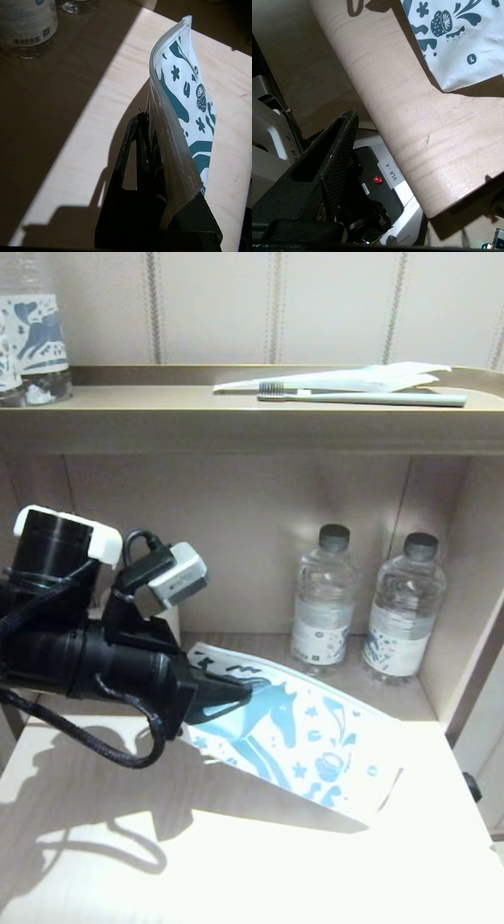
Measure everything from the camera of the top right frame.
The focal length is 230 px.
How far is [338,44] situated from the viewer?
0.338 meters

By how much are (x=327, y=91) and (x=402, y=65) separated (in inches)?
43.54

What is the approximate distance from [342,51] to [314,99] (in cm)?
105.4

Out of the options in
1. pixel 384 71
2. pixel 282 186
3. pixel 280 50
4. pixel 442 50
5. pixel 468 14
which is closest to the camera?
pixel 282 186

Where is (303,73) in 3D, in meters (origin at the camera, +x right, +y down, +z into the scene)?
(-0.441, -0.317, 1.447)

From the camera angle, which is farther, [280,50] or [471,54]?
[280,50]

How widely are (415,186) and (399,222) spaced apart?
53.1 centimetres

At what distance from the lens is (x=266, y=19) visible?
5.773 feet

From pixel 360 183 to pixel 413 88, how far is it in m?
0.621

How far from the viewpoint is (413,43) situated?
0.292m

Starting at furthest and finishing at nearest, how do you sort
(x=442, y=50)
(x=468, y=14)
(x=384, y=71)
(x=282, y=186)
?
(x=384, y=71) → (x=442, y=50) → (x=468, y=14) → (x=282, y=186)

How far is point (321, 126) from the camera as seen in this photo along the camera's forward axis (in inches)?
49.52

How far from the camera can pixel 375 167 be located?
81.2 centimetres

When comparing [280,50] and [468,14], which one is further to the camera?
[280,50]

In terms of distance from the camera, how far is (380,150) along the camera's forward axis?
2.699ft

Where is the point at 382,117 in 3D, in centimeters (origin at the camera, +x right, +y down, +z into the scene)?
(0.7, -0.9, 27.2)

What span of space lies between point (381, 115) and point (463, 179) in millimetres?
120

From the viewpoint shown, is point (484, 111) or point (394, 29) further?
point (394, 29)

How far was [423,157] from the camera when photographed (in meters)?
0.235

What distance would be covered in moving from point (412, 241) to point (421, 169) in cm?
55.3

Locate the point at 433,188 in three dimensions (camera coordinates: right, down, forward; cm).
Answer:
(5.6, 6.3, 22.2)

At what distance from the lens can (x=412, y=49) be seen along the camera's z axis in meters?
0.289

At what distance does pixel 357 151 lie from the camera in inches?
33.29
